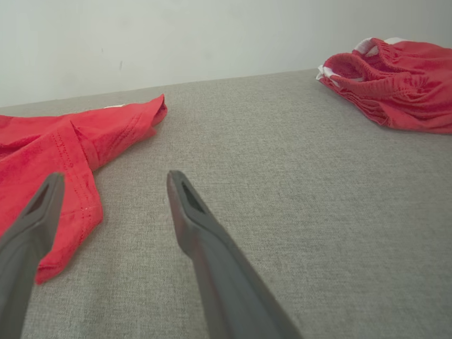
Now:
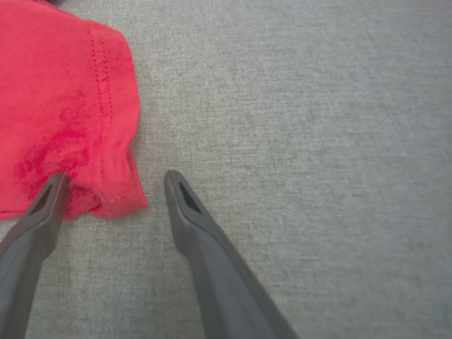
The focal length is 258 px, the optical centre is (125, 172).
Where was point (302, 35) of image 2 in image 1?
[329, 231]
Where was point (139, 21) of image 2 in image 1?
hidden
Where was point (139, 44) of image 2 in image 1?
hidden
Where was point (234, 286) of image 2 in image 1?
on the gripper
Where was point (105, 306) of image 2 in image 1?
out of view
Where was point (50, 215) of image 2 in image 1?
on the gripper
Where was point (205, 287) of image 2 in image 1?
on the gripper
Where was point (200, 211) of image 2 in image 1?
on the gripper
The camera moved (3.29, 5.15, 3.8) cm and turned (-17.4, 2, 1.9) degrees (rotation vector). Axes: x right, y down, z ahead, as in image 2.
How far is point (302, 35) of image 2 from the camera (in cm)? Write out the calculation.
Match in image 1: (329, 231)
Lens distortion: small
Without the rotation = (329, 231) rotated by (17.4, -2, -1.9) degrees = (312, 145)
Parallax in y = 145 - 35 = 110 px
Pixels from centre = 145 - 172 = -27 px
Depth = (focal length * move down - pixels from centre * move ahead) / parallax = (258 * 5.15 - (-27) * 3.8) / 110 = (1328.7 - (-102.6)) / 110 = 1431.3 / 110 = 13.0 cm
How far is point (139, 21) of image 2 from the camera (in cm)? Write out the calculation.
Match in image 1: hidden, so can't triangulate
Depth by eye ~ 15.3 cm
